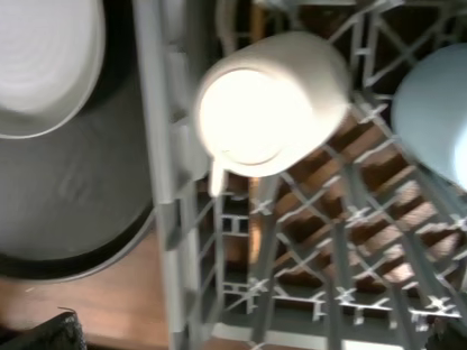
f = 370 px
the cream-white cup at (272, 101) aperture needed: 6 centimetres
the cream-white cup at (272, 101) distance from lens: 16 centimetres
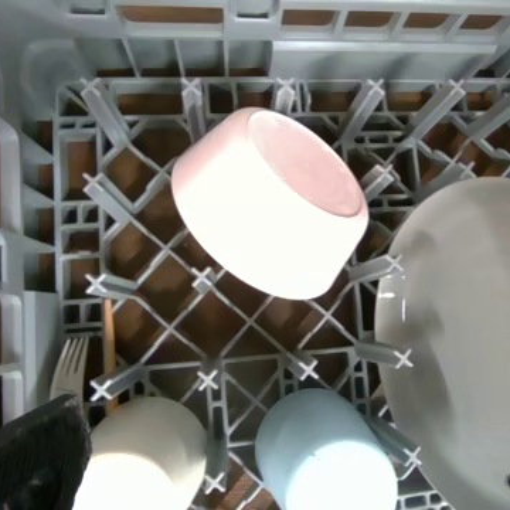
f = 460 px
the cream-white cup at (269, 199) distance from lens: 23 centimetres
